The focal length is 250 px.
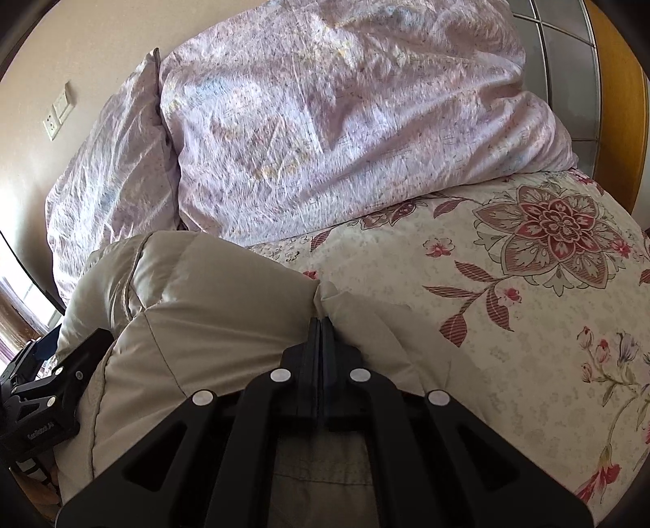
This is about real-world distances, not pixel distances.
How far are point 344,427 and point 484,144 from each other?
274 mm

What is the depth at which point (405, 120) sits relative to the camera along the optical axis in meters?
0.203

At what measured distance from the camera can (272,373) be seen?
77 millimetres

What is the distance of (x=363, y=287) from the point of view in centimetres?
19.5

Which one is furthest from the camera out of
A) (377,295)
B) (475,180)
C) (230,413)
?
(475,180)

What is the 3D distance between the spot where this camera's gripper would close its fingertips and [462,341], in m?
0.088

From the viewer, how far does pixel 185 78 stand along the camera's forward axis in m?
0.223

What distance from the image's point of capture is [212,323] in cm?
10.6

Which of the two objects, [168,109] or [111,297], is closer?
[111,297]

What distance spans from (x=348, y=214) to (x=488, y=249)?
0.142 metres

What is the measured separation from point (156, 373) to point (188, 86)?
317mm

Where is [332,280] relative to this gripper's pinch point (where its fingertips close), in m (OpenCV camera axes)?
(0.005, -0.022, 0.082)

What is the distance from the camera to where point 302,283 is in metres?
0.134

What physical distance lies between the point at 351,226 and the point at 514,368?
197mm

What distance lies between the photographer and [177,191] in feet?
1.002

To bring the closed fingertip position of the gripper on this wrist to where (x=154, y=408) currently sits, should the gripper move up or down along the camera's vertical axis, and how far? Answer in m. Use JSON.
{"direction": "down", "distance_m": 0.026}

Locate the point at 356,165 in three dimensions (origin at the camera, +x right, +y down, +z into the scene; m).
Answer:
(0.032, -0.098, 0.235)

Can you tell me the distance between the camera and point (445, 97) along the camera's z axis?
188 mm

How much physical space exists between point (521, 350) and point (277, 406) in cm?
14.7

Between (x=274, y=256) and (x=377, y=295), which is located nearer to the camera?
(x=377, y=295)

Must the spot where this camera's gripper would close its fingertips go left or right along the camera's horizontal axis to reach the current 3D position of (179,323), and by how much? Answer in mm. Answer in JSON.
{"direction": "left", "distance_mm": 69}

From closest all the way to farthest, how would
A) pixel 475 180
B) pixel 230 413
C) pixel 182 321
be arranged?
pixel 230 413 → pixel 182 321 → pixel 475 180

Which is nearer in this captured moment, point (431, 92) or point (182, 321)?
point (182, 321)

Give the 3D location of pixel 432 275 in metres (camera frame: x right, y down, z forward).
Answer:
(0.083, 0.009, 0.180)

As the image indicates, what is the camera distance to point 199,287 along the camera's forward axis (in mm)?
111

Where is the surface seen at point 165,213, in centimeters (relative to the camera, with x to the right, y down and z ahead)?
(-22.7, -7.2, 30.0)

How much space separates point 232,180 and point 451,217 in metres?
0.247
